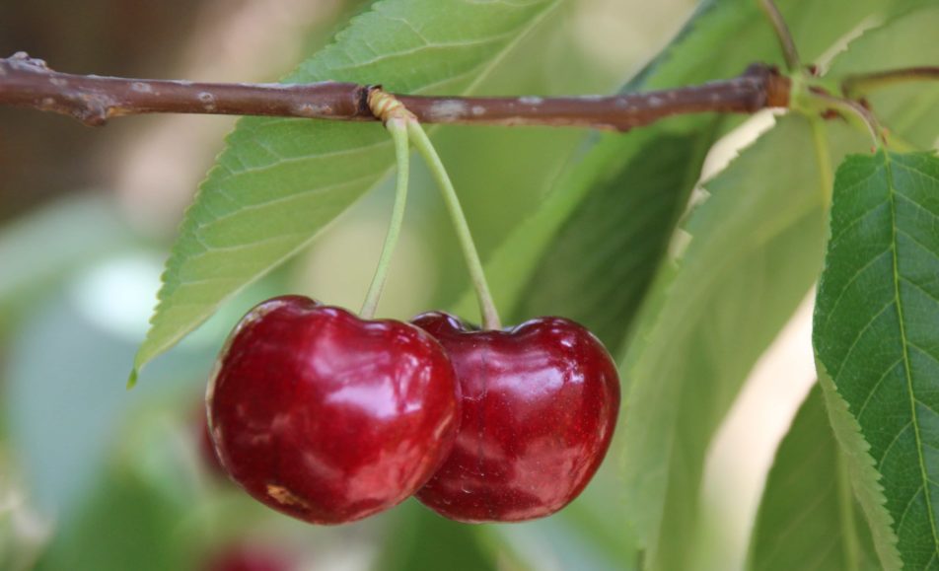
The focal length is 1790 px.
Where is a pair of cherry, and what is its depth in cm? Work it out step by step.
Pixel: (410, 414)
Edges: (206, 402), (614, 420)
Span in the image = sqrt((614 - 206)**2 + (420 - 402)**2) = 408 px
Actual span ~ 4.1 cm
Depth = focal length * actual span / span in the image = 1790 * 4.1 / 408 = 18.0 cm
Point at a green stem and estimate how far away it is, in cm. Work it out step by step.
Pixel: (457, 223)
Edges: (415, 120), (498, 327)
Span in the image = sqrt((498 - 415)**2 + (327 - 120)**2) = 223 px
Actual span ~ 2.4 cm
Depth = focal length * actual span / span in the image = 1790 * 2.4 / 223 = 19.3 cm
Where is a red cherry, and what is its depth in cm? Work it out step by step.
Pixel: (330, 410)
Edges: (208, 391), (455, 430)
Span in the image = sqrt((455 - 208)**2 + (430 - 391)**2) = 250 px
Actual span ~ 2.5 cm
Depth = focal length * actual span / span in the image = 1790 * 2.5 / 250 = 17.9 cm
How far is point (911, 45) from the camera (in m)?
0.248
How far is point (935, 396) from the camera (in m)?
0.195
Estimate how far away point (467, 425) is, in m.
0.190
